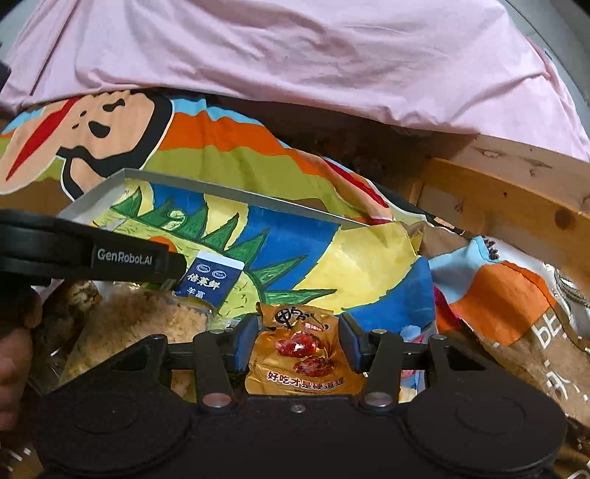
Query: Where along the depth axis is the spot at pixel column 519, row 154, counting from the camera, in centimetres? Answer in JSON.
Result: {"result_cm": 28.5}
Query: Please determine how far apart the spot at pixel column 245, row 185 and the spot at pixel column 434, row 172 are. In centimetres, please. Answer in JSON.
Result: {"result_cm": 34.0}
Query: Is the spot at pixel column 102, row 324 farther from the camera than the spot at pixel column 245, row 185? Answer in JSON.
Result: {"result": false}
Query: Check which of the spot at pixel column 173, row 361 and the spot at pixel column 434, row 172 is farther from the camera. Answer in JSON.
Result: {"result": "spot at pixel column 434, row 172"}
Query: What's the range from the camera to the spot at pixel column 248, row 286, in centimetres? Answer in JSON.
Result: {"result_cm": 22.7}
